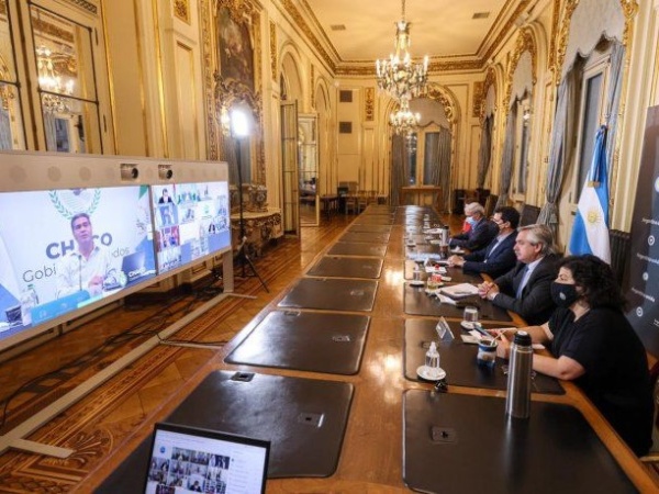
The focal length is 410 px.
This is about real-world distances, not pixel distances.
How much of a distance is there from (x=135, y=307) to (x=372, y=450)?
354 cm

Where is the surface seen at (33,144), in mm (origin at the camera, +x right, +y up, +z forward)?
(-2231, 774, 3072)

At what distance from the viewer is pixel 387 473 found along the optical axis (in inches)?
36.7

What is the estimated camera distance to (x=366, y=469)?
0.95 m

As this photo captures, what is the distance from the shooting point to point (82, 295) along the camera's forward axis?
2350mm

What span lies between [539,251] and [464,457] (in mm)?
1678

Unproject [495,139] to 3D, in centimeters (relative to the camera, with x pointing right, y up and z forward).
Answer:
(375, 241, 918)

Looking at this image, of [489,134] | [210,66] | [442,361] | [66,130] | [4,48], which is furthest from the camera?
[489,134]

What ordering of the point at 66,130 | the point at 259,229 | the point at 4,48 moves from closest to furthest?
the point at 4,48, the point at 66,130, the point at 259,229

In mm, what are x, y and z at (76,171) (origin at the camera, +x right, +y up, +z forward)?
(-1396, 415, 2248)

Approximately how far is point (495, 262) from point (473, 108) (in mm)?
9517

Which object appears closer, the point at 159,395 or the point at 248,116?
the point at 159,395

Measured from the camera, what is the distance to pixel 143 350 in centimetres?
293

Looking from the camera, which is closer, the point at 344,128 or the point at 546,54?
the point at 546,54

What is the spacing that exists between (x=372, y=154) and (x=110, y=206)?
33.8 feet

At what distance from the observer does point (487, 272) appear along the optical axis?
9.84 ft

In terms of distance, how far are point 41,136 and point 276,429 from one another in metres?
3.20

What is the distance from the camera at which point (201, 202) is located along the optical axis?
355 cm

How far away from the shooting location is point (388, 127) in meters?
11.9

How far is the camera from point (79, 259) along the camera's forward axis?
2299mm

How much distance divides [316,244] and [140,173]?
4.76 m

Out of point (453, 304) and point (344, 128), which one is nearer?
point (453, 304)

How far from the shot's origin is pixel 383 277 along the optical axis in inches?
106
